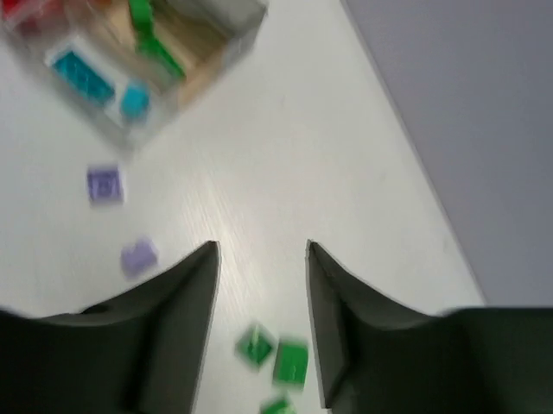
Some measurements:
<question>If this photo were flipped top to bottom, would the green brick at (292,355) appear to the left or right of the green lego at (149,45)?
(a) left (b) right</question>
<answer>b</answer>
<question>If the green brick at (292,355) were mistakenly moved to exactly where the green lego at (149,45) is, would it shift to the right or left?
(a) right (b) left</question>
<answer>b</answer>
